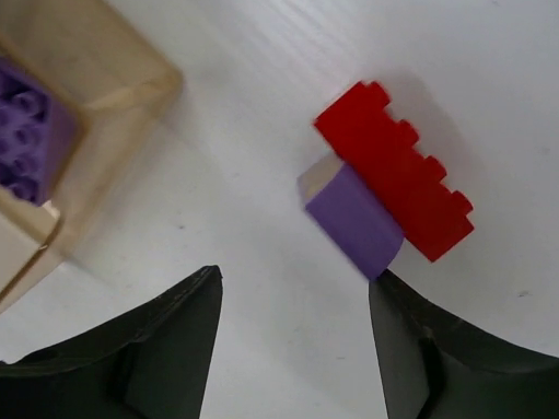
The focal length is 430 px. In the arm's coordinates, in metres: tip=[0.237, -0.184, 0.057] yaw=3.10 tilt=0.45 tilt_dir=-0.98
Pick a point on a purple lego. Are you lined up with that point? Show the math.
Purple lego: at (28, 130)
Going straight down, the gripper lands at: (325, 212)
Offset right in the image ~ -0.124 m
Offset up in the image ~ 0.035 m
Image right, in the arm's axes = (cos(yaw), sin(yaw)) = (cos(3.10), sin(3.10)) = (-0.999, 0.042)
Image up, in the arm's axes = (-sin(yaw), cos(yaw)) = (-0.042, -0.999)
Move = offset right * image right + offset up * image up = -0.124 * (-0.999, 0.042) + 0.035 * (-0.042, -0.999) = (0.122, -0.040) m
Goal = tip + move = (0.237, -0.184) + (0.122, -0.040) = (0.359, -0.224) m
Length of the move = sqrt(0.122**2 + (-0.040)**2) = 0.128 m
Lined up (within 0.02 m)? 0.128 >= 0.02, so no
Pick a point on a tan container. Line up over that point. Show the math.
Tan container: at (36, 15)
Going straight down, the gripper lands at: (325, 212)
Offset right in the image ~ -0.125 m
Offset up in the image ~ 0.078 m
Image right, in the arm's axes = (cos(yaw), sin(yaw)) = (cos(3.10), sin(3.10)) = (-0.999, 0.042)
Image up, in the arm's axes = (-sin(yaw), cos(yaw)) = (-0.042, -0.999)
Move = offset right * image right + offset up * image up = -0.125 * (-0.999, 0.042) + 0.078 * (-0.042, -0.999) = (0.122, -0.083) m
Goal = tip + move = (0.237, -0.184) + (0.122, -0.083) = (0.359, -0.267) m
Length of the move = sqrt(0.122**2 + (-0.083)**2) = 0.148 m
Lined up to begin with (within 0.02 m)? 0.148 >= 0.02, so no
